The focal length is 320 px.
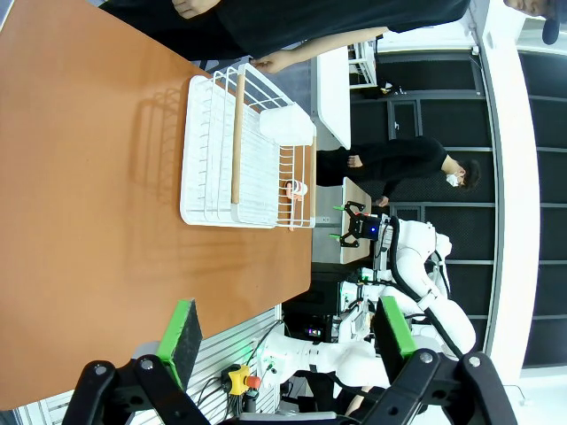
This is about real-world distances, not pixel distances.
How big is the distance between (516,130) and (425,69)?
1.486 m

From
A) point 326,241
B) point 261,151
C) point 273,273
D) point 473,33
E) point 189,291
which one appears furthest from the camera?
point 473,33

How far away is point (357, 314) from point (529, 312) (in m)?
2.567

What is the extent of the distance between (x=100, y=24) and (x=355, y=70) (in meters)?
3.489

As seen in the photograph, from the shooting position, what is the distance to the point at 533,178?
2.980 metres

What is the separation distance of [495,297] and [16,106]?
438.0 centimetres

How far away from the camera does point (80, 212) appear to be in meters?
0.377

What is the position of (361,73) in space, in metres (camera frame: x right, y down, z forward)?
(0.880, -1.634, 3.321)

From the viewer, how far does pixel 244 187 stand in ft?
2.619

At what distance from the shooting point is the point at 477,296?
11.474ft

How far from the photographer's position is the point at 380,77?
13.290 feet

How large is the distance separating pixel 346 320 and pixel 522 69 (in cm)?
386.9

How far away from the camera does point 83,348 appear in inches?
14.67

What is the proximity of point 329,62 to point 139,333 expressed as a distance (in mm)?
1477

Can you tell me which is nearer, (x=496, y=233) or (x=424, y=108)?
(x=496, y=233)

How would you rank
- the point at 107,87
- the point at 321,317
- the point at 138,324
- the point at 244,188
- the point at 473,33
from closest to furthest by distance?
the point at 107,87, the point at 138,324, the point at 244,188, the point at 321,317, the point at 473,33

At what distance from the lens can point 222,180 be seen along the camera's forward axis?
705 millimetres

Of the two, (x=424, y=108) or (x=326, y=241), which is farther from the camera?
(x=424, y=108)

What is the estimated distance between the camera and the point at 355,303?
2182mm

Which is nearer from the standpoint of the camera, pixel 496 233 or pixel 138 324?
pixel 138 324

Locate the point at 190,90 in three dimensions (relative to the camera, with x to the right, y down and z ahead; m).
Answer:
(-0.182, -0.249, 0.582)

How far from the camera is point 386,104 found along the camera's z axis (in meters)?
4.043

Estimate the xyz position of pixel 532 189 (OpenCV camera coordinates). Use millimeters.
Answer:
(2950, -324, 2994)
